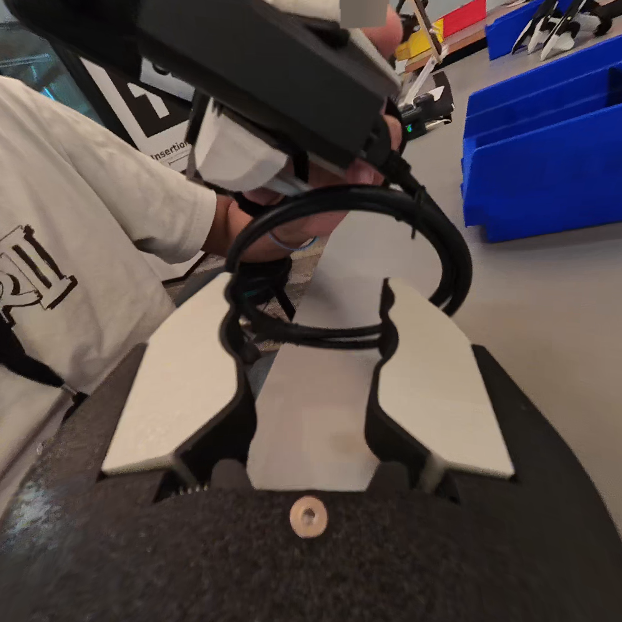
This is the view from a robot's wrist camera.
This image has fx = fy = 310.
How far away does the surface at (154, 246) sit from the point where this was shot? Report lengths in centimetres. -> 40.2 centimetres
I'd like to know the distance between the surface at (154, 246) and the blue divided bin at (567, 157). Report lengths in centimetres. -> 43.8 centimetres
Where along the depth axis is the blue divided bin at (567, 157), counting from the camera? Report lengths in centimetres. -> 23.6 centimetres
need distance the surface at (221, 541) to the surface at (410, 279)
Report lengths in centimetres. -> 31.3 centimetres
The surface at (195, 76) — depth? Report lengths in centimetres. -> 6.7 centimetres
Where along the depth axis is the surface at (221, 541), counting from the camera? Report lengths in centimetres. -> 4.7 centimetres
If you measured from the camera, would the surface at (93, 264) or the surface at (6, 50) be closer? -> the surface at (93, 264)
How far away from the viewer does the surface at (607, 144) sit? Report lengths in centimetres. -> 22.3 centimetres
